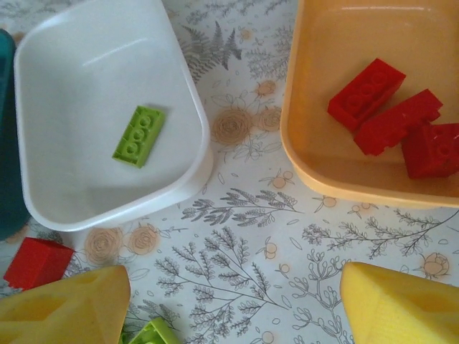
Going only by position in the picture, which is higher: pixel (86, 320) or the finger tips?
The finger tips are higher in the picture.
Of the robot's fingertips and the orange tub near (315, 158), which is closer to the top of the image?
The orange tub near (315, 158) is closer to the top edge than the robot's fingertips.
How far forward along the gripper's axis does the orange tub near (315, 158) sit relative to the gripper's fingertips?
The orange tub near (315, 158): 17.2 cm.
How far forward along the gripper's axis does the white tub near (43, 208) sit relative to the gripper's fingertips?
The white tub near (43, 208): 12.5 cm.
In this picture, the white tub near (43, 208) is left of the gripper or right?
That's left.
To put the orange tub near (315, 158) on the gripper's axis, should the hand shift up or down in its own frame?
It's down.
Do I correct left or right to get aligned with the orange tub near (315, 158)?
Right, I think.
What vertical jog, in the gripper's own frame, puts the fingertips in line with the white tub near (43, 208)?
You'd move 5.2 cm down.
